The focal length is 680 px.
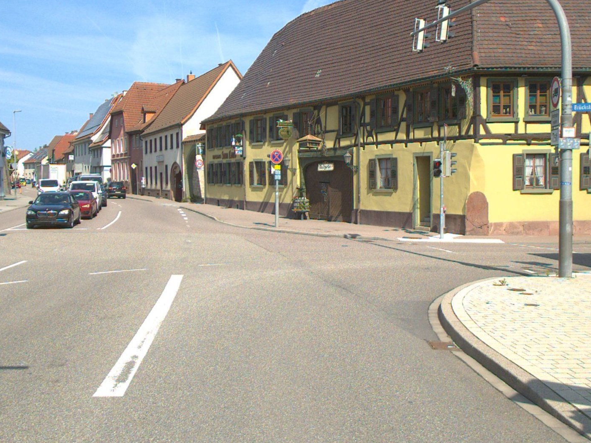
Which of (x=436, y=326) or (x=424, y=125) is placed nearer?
(x=436, y=326)

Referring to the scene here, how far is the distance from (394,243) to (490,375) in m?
19.3

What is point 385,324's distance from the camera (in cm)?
899

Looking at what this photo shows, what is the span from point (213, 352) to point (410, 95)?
25025mm

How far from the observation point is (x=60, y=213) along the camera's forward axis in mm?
28456

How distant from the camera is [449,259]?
61.3 feet

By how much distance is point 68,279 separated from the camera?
13.3 metres

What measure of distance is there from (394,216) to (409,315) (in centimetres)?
2270

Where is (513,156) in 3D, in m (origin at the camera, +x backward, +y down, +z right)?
(-28.42, -2.55, 8.97)

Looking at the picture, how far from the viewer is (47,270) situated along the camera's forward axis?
48.8 ft

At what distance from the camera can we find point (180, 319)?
9.21m

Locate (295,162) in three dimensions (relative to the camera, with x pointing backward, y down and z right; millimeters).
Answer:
(-38892, -3227, -38)

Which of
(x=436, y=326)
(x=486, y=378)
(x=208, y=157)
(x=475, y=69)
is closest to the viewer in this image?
(x=486, y=378)

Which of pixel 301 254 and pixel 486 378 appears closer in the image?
pixel 486 378

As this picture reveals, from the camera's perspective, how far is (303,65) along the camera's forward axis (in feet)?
134

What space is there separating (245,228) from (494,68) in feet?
41.9

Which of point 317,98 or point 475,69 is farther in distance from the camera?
point 317,98

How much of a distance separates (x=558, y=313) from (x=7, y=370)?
6.85 metres

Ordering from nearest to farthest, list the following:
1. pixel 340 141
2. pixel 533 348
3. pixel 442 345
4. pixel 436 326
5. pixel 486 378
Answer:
pixel 486 378
pixel 533 348
pixel 442 345
pixel 436 326
pixel 340 141

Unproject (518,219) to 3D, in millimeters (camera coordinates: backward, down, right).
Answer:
(-28623, -89, 9196)

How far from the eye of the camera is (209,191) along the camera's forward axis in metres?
51.1

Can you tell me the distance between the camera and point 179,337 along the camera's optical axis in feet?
26.1

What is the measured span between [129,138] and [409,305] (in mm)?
71798
